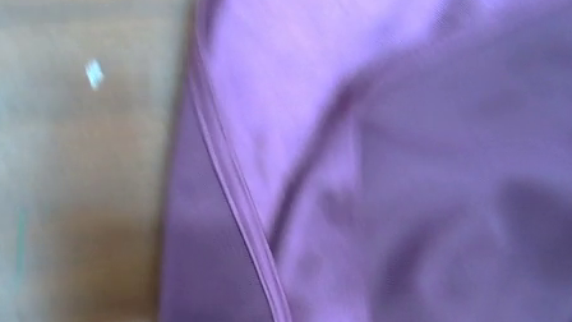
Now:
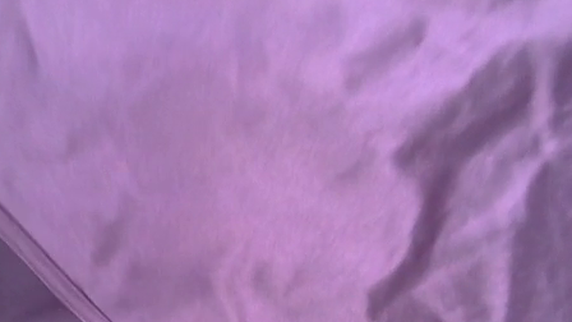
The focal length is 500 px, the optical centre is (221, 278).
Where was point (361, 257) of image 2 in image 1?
out of view
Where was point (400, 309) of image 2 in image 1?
out of view
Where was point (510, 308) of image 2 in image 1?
out of view
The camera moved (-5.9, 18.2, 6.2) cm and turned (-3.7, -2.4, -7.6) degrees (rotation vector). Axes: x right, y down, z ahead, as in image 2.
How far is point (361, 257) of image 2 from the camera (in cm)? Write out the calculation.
Match in image 1: out of view, so can't triangulate
Depth by eye ~ 19.9 cm
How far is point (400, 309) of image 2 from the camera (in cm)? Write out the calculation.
Match in image 1: out of view, so can't triangulate
Depth by eye ~ 21.0 cm
